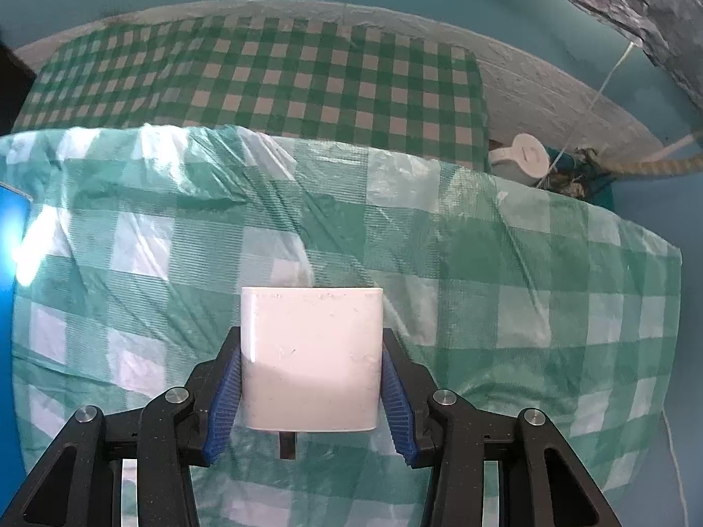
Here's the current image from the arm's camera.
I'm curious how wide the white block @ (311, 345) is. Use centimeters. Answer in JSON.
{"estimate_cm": 4.5}
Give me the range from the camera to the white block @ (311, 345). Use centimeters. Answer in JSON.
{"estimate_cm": 9.9}
